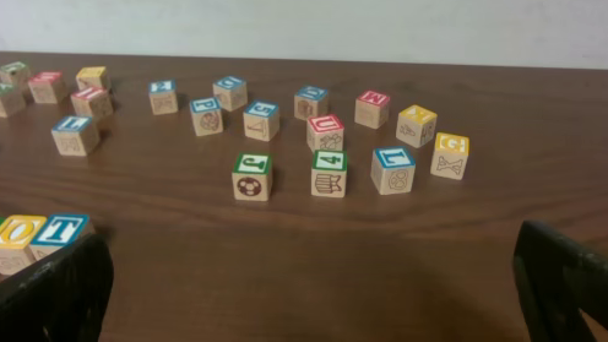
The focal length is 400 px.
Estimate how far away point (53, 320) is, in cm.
7.2
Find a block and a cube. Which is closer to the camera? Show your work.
Block: at (394, 168), depth ≈ 34.6 cm
Cube: at (262, 114), depth ≈ 42.0 cm
Comparison: 34.6 < 42.0
Closer: block
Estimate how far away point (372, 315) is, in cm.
26.1
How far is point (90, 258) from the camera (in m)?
0.09
